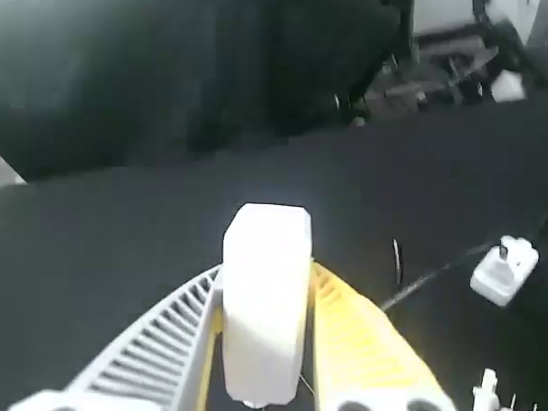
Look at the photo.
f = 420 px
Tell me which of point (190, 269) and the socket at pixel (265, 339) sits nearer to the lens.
socket at pixel (265, 339)
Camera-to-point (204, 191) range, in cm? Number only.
45.2
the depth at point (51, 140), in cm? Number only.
52.7
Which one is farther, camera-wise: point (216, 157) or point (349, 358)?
point (216, 157)
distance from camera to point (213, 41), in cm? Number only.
43.2
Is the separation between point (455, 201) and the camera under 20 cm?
No.
